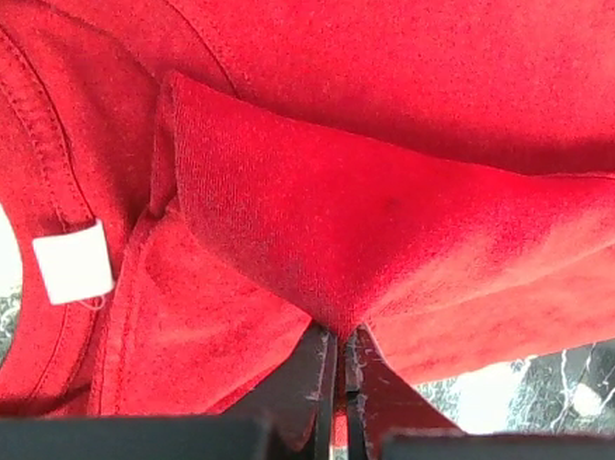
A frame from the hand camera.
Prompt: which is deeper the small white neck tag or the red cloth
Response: The red cloth

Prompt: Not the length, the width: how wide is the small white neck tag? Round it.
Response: 2 centimeters

